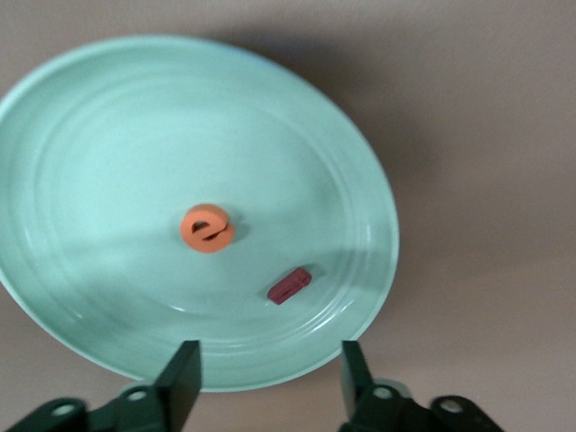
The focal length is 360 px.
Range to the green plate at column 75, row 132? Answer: About 16.4 centimeters.
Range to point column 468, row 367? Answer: About 24.8 centimeters.
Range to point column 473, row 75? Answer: About 15.8 centimeters.
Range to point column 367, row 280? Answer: About 18.8 centimeters.
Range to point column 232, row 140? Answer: About 16.9 centimeters.
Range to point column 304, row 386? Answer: About 25.8 centimeters.
